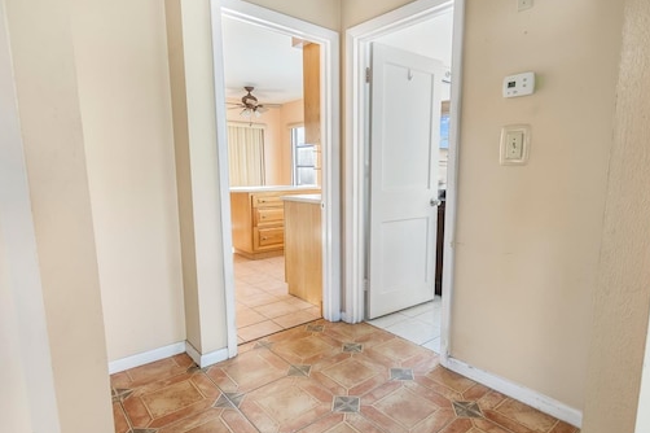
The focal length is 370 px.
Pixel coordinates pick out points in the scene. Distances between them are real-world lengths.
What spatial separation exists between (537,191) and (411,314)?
1489mm

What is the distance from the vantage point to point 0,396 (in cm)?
65

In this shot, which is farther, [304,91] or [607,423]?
[304,91]

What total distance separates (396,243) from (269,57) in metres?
2.77

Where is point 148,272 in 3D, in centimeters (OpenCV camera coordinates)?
(-99, 32, 216)

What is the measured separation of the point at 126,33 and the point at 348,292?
6.49 ft

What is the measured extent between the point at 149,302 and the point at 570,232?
2184 millimetres

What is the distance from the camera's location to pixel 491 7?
1.68 m

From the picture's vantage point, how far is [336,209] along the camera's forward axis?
2.55 m

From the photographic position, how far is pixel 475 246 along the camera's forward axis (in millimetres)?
1837

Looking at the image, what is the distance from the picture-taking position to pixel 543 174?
1552 mm

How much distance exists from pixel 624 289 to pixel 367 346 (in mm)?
1915

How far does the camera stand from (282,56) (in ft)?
13.7

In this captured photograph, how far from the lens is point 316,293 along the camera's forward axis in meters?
2.98

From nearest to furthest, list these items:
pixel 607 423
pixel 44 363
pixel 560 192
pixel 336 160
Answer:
1. pixel 607 423
2. pixel 44 363
3. pixel 560 192
4. pixel 336 160

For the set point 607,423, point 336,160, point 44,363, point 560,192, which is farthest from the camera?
point 336,160

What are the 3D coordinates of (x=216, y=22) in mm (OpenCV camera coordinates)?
(-554, -1005, 2001)

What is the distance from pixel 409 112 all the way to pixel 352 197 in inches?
29.9

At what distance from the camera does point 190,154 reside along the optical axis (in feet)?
6.54

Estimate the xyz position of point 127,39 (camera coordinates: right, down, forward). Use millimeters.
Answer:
(-980, -882, 1959)

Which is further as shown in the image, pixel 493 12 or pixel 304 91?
pixel 304 91

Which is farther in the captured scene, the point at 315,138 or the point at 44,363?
the point at 315,138

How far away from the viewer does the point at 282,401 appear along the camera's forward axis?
1763mm
